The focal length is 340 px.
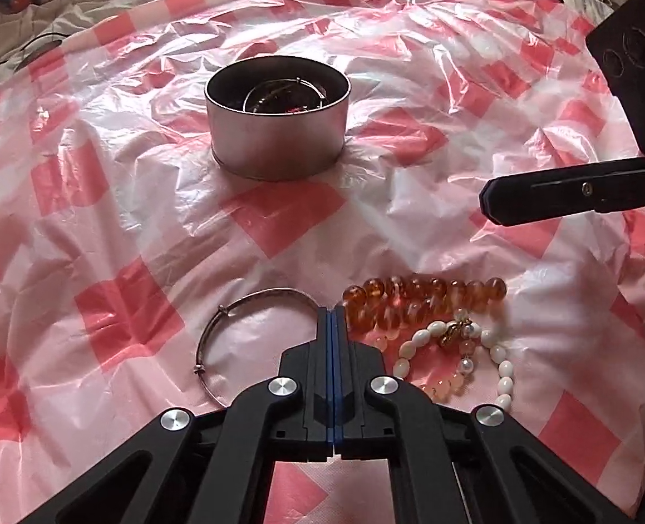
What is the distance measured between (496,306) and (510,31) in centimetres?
46.2

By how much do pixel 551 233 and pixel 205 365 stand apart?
0.211 meters

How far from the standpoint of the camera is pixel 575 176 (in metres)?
0.102

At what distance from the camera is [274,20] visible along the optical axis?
36.7 centimetres

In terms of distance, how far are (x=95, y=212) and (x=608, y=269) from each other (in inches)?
13.06

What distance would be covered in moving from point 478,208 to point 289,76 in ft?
0.560

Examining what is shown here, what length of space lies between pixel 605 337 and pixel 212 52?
42.7cm

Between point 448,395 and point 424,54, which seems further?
point 424,54

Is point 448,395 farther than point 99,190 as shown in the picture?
No

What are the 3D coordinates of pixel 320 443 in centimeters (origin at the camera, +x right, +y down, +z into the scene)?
(0.0, 4.2, 7.1)

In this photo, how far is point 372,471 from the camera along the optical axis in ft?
0.391

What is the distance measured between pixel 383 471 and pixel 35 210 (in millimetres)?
239

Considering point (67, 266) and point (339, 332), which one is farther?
point (67, 266)

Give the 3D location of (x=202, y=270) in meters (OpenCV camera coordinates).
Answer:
(-0.064, 0.005, 0.176)

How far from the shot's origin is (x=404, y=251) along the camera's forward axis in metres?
0.186

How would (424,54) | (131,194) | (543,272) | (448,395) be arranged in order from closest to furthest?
1. (448,395)
2. (543,272)
3. (131,194)
4. (424,54)

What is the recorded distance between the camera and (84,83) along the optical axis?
26.1 centimetres

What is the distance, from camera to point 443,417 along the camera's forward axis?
0.251 feet

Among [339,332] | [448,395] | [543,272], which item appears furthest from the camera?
[543,272]

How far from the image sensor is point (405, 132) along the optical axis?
24.1 cm

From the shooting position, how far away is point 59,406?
0.121m

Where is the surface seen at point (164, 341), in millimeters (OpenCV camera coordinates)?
(-81, 42, 161)

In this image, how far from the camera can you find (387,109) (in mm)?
257
